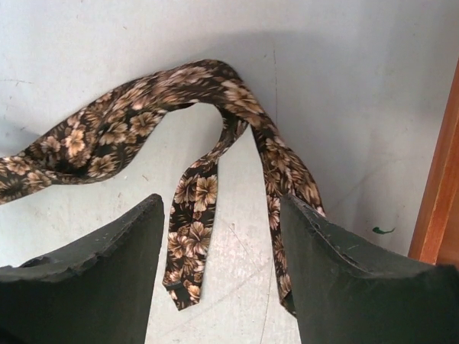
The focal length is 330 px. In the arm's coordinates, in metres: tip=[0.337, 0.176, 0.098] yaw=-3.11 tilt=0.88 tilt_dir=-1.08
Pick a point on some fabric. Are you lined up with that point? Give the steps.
Fabric: pixel (87, 149)
Where the gripper would land if it went straight down: (280, 174)
Gap right in the picture ≈ -0.180 m
Gap up in the picture ≈ 0.013 m
Picture right, in the arm's axes = (cos(yaw), sin(yaw)) = (cos(-3.11), sin(-3.11)) = (-1.000, -0.032)
Picture up, in the arm's axes = (-sin(yaw), cos(yaw)) = (0.032, -1.000)
Move = gap right · picture right + gap up · picture up = -0.180 · (-1.000, -0.032) + 0.013 · (0.032, -1.000) = (0.180, -0.007) m
Target = tip + move = (0.337, 0.176) + (0.180, -0.007) = (0.517, 0.169) m
Distance to move = √(0.180² + (-0.007)²) = 0.180 m
Lined up (within 0.02 m)? 0.180 ≥ 0.02, so no
